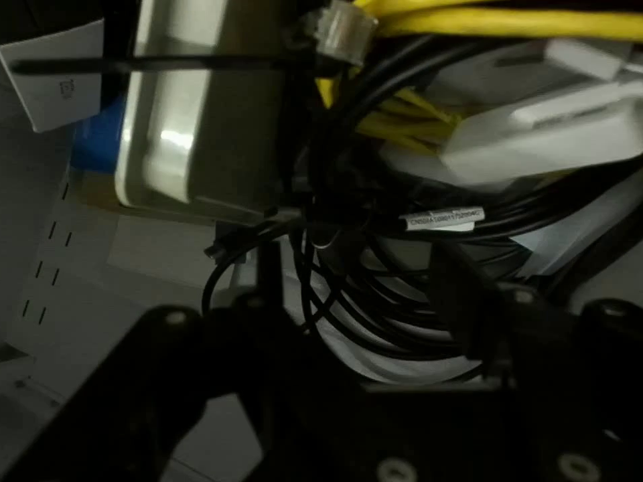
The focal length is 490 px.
(1) Check which of the surface at <573, 262> and the surface at <82, 23> is farther from the camera. Use a full sentence.
Solution: Comparing the surface at <82, 23> and the surface at <573, 262>, the more distant object is the surface at <573, 262>.
(2) Check which of the surface at <422, 193> and the surface at <416, 276> is farther from the camera. Use a full sentence.
Solution: Comparing the surface at <416, 276> and the surface at <422, 193>, the more distant object is the surface at <416, 276>.
(3) Check which of the surface at <599, 244> and the surface at <385, 446> is farther from the camera. Use a full sentence.
Solution: Comparing the surface at <385, 446> and the surface at <599, 244>, the more distant object is the surface at <599, 244>.
(4) Looking at this photo, what's the depth of the surface at <518, 262> (cm)? Use a full sentence.
Solution: The distance between the lens and the surface at <518, 262> is 28.8 centimeters.
(5) Can you measure the surface at <82, 23> to the surface at <416, 276> (cm)? Use a full sentence.
Solution: The Euclidean distance from the surface at <82, 23> to the surface at <416, 276> measures 22.3 centimeters.
(6) Distance from the surface at <518, 262> to the surface at <599, 244> (cm)? Use a full sentence.
Solution: Going straight from the surface at <599, 244> to the surface at <518, 262> covers 4.1 centimeters.
